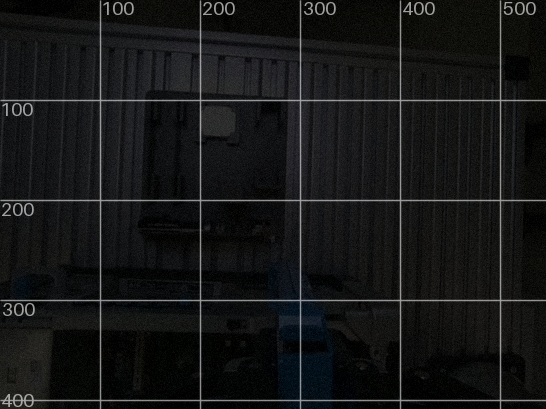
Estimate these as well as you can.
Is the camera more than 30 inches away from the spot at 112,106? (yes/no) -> No
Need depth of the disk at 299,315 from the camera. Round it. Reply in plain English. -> Estimated at 5 inches.
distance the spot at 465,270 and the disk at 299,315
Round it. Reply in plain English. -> Around 20 inches.
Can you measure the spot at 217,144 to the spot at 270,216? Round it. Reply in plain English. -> Straight line: 5 inches.
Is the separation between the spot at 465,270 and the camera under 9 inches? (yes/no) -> No
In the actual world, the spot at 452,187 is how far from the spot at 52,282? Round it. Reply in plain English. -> approx 22 inches
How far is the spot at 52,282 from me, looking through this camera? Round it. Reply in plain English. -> 14 inches, roughly.
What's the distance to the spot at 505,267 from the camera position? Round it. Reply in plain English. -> It's roughly 21 inches from the lens.
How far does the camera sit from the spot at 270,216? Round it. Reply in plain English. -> Depth: 19 inches.
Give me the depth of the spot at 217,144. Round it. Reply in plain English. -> Looks like 19 inches.
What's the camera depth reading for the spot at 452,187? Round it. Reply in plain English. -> The depth is 21 inches.
